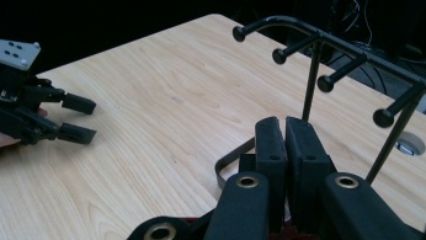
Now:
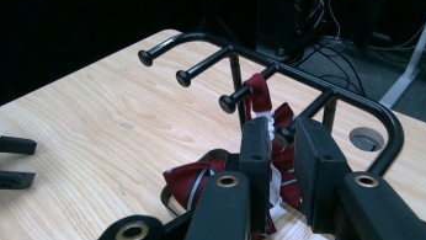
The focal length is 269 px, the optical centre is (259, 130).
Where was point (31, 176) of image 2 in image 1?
[92, 133]
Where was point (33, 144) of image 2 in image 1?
[93, 105]
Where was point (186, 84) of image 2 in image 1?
[281, 62]
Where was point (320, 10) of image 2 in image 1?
[355, 14]
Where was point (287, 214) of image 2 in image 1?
hidden
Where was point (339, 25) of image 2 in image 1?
[371, 32]
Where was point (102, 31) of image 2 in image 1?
[144, 8]
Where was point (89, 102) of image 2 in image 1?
[141, 73]
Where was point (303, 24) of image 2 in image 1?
[336, 26]
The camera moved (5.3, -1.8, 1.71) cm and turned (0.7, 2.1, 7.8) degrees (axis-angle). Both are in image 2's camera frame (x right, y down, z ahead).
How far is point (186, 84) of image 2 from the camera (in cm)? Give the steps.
In image 1: (281, 62)
Lens distortion: small
With the camera's turn undone = (281, 62) rotated by (-0.7, -2.1, -7.8) degrees = (262, 64)
Shift in x = 262 - 186 = 76 px
Pixels from centre = 262 - 259 = 3 px
Depth = (focal length × move right - pixels from centre × move ahead) / shift = (269 × 5.3 - 3 × 1.71) / 76 = (1425.7 - 5.13) / 76 = 1420.57 / 76 = 18.7 cm
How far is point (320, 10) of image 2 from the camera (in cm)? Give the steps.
In image 1: (355, 14)
Lens distortion: small
With the camera's turn undone = (355, 14) rotated by (-0.7, -2.1, -7.8) degrees = (328, 8)
Shift in x = 328 - 320 = 8 px, too small to triangulate
Estimated depth ≈ 173.4 cm
